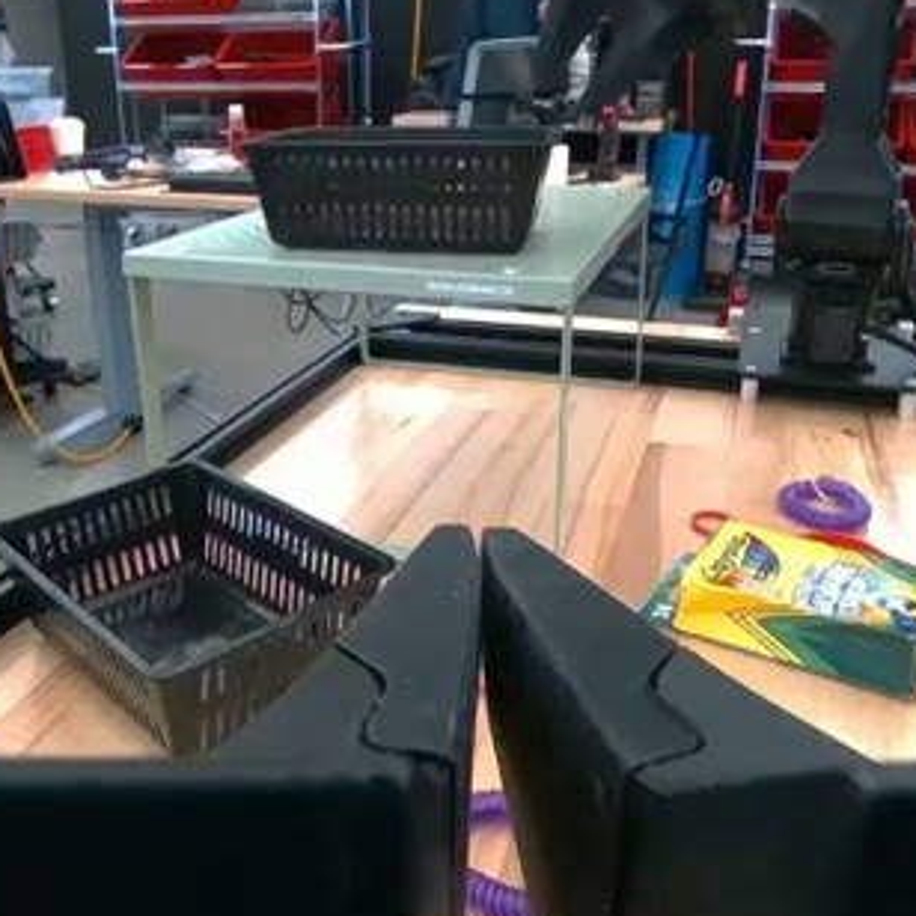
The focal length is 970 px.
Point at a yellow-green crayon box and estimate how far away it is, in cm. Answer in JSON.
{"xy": [813, 605], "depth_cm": 40.5}
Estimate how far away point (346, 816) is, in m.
0.035
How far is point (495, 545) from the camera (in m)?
0.099
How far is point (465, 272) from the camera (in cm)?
43.4
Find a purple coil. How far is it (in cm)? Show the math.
Location: (819, 504)
Endpoints: (777, 504), (869, 504)
Apparent span = 869 - 777 = 92 px
Physical span ≈ 5.0 cm
Depth = focal length * physical span / apparent span = 970 * 5.0 / 92 = 52.7 cm
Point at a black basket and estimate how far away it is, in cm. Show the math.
Location: (370, 188)
Endpoints: (260, 190), (539, 190)
Apparent span = 539 - 260 = 279 px
Physical span ≈ 13.6 cm
Depth = focal length * physical span / apparent span = 970 * 13.6 / 279 = 47.3 cm
